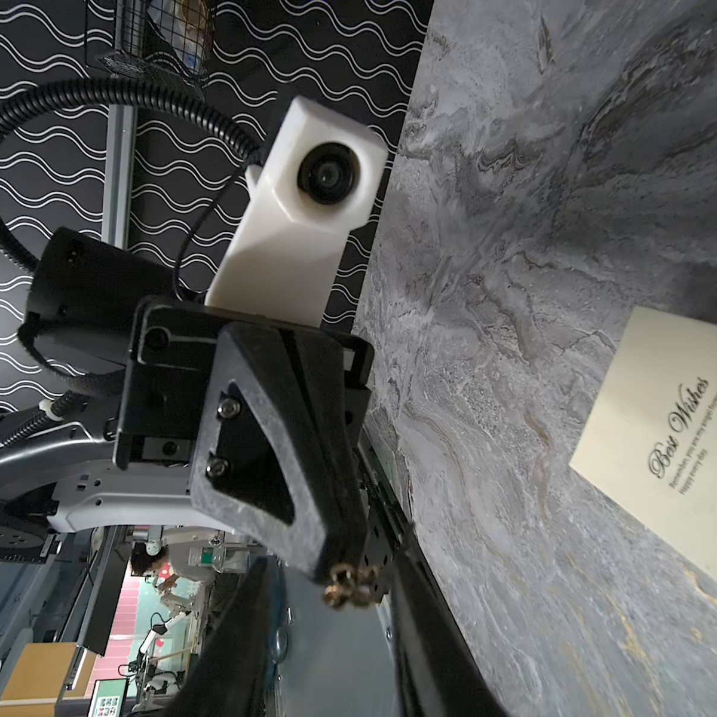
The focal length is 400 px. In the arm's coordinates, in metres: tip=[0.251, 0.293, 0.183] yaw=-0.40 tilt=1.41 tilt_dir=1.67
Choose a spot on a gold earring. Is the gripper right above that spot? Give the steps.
Gold earring: pixel (350, 587)
Spot straight below the gripper: (337, 579)
Gap right in the picture ≈ -0.001 m
Gap up in the picture ≈ -0.001 m
Picture right, in the arm's axes = (cos(yaw), sin(yaw)) = (cos(-0.40), sin(-0.40)) = (0.921, -0.389)
Picture up, in the arm's axes = (-sin(yaw), cos(yaw)) = (0.389, 0.921)
Move = gap right * picture right + gap up * picture up = -0.001 * (0.921, -0.389) + (-0.001) * (0.389, 0.921) = (-0.001, -0.001) m
Goal = tip + move = (0.251, 0.293) + (-0.001, -0.001) = (0.250, 0.292) m
Distance to move = sqrt((-0.001)^2 + (-0.001)^2) = 0.001 m
Lined up (within 0.02 m)? 0.001 < 0.02, so yes
